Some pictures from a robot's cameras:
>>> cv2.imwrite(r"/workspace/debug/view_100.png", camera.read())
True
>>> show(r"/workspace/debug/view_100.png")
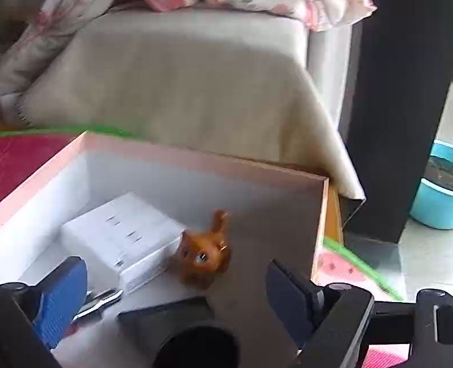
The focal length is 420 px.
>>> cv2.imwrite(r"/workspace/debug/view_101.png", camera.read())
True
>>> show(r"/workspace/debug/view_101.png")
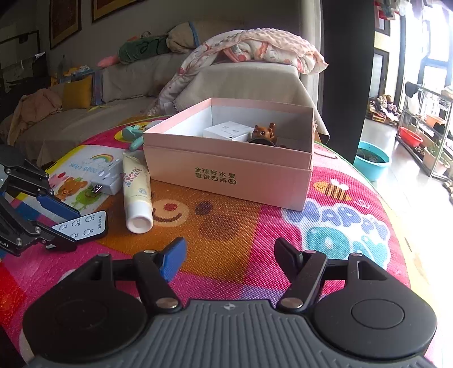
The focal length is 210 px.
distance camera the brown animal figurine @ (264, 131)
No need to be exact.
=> 309 mm.
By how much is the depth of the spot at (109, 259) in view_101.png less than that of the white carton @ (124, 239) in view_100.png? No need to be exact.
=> 209 mm.
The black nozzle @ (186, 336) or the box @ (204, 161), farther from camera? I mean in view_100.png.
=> The box.
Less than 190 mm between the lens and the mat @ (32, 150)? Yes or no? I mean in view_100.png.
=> No.
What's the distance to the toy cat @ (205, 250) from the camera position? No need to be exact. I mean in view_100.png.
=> 274 mm.
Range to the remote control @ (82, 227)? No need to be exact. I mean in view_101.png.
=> 181 mm.
